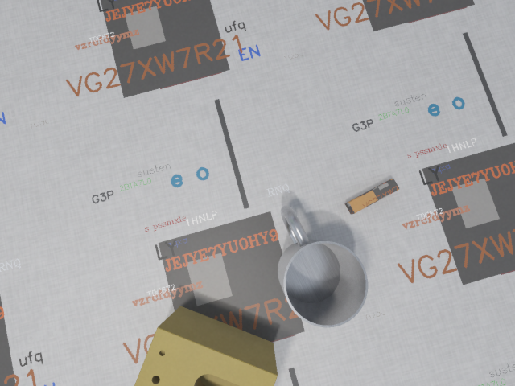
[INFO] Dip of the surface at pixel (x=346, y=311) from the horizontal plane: 90 deg
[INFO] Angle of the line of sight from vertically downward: 7 deg
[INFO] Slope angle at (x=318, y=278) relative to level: 0 deg
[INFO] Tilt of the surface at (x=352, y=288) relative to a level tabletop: 90 deg
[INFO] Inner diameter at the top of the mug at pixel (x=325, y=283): 0.07 metres
